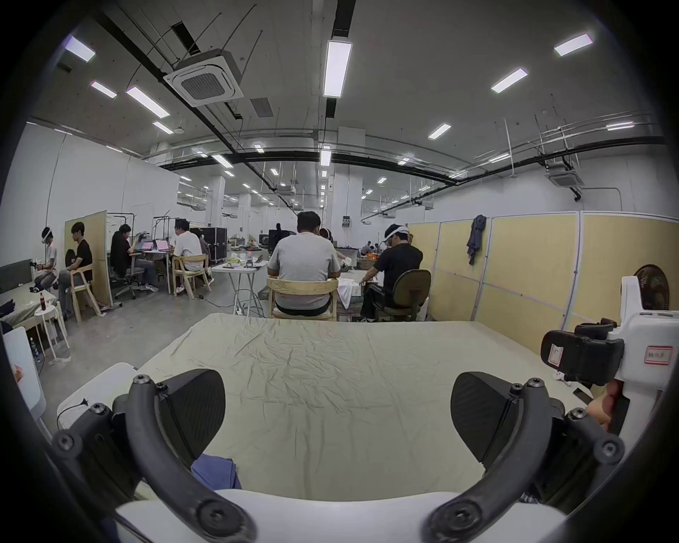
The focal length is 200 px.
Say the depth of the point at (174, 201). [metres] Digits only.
4.650
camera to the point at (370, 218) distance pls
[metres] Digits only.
7.297
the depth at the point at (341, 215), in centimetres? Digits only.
662.1
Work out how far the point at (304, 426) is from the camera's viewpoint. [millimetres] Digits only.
468
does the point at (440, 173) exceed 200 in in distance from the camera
yes
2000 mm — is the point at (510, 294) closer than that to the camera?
yes
